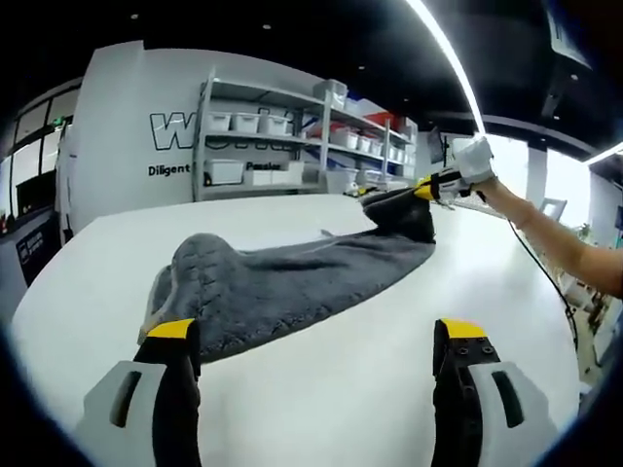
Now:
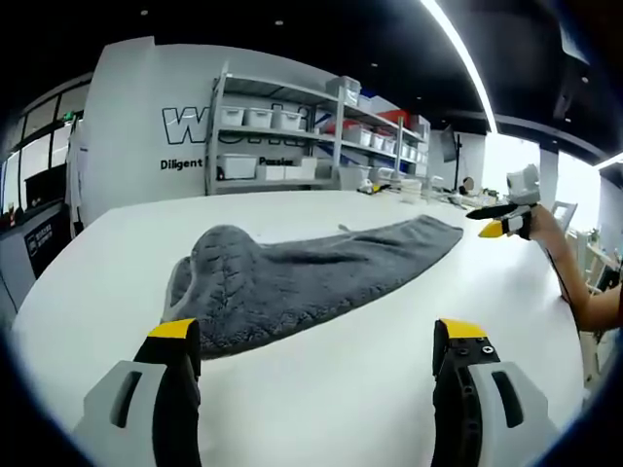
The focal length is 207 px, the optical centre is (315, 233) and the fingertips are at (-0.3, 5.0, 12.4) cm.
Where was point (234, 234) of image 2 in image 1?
[211, 243]
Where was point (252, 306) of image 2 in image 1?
[228, 315]
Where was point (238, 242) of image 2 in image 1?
[215, 251]
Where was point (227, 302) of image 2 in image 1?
[202, 310]
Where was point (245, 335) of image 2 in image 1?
[220, 343]
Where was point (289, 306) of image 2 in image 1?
[265, 315]
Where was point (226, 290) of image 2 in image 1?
[202, 299]
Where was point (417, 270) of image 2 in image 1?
[398, 275]
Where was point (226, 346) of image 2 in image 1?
[203, 354]
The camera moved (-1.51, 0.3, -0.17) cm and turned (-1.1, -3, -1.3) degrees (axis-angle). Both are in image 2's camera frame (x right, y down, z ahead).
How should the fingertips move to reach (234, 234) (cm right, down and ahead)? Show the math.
Match in image 1: (211, 243)
Lens distortion: too large to triangulate
Depth: about 23.3 cm
Right of the camera: about -9.7 cm
Down from the camera: about 0.2 cm
Offset = (right, down, depth) - fingertips = (-9.7, 0.2, 23.3) - (-0.3, 5.0, 12.4) = (-9.4, -4.8, 10.9) cm
Between the fingers? no
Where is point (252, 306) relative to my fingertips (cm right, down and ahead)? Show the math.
Match in image 1: (228, 315)
Lens distortion: too large to triangulate
Depth: about 18.0 cm
Right of the camera: about -5.9 cm
Down from the camera: about 6.9 cm
Offset = (right, down, depth) - fingertips = (-5.9, 6.9, 18.0) - (-0.3, 5.0, 12.4) = (-5.6, 1.9, 5.6) cm
Between the fingers? no
